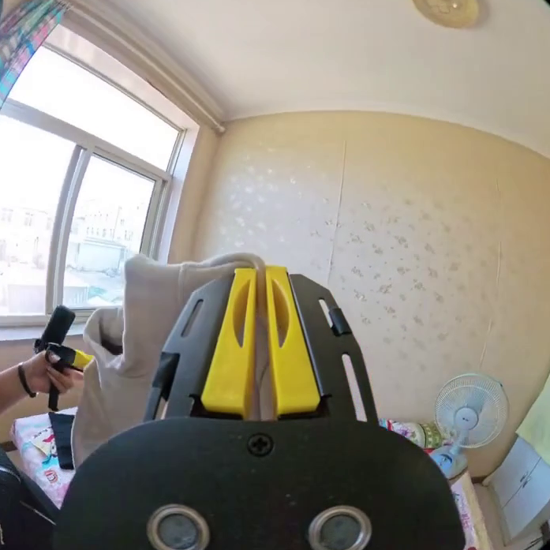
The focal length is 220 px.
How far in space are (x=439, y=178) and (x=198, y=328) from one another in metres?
1.668

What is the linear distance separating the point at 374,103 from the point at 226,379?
6.285 feet

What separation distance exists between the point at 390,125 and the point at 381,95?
231 millimetres

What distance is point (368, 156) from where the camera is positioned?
132.7 cm

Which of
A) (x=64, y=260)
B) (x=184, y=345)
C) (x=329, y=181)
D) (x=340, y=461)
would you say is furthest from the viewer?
(x=329, y=181)

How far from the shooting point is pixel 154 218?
1.587m

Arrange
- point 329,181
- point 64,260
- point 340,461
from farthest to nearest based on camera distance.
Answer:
point 329,181
point 64,260
point 340,461

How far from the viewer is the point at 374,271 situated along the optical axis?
1286 millimetres

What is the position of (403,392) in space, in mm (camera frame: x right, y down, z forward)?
(810, 723, 1139)

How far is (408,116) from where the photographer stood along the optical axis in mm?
1213

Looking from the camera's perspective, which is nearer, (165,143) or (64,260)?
(64,260)

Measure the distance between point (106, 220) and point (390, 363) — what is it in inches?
81.90

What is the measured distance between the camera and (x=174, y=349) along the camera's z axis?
0.231ft

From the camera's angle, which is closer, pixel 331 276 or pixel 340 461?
pixel 340 461

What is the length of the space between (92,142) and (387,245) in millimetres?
1990

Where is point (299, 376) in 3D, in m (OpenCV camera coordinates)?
(0.008, 0.033, 0.067)

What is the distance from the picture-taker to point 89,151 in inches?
37.84

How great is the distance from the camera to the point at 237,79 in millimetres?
1297

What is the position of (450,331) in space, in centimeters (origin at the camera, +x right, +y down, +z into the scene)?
(106.0, 33.2, 107.5)

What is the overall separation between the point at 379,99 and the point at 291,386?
1.882m

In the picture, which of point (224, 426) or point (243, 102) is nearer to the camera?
point (224, 426)

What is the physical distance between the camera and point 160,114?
4.591ft

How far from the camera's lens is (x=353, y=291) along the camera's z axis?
132.5 centimetres
